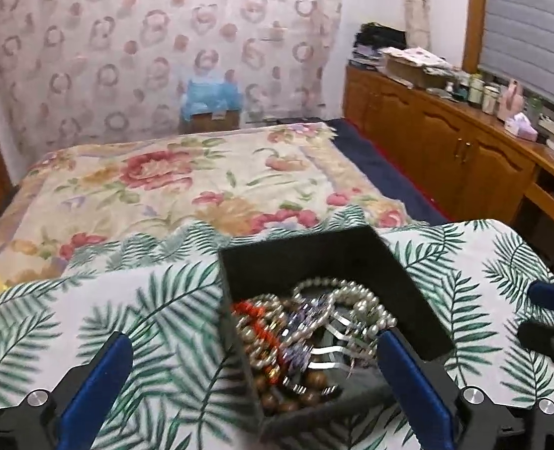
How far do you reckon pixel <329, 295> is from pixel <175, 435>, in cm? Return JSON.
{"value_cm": 14.5}
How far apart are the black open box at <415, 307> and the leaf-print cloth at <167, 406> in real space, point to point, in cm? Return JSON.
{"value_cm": 18.7}
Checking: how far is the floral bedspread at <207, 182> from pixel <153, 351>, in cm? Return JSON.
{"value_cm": 80.8}
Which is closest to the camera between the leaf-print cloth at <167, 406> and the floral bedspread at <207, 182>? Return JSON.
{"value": "leaf-print cloth"}
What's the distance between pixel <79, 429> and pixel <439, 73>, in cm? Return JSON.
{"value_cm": 185.6}
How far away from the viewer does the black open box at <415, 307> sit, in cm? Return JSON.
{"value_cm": 19.6}
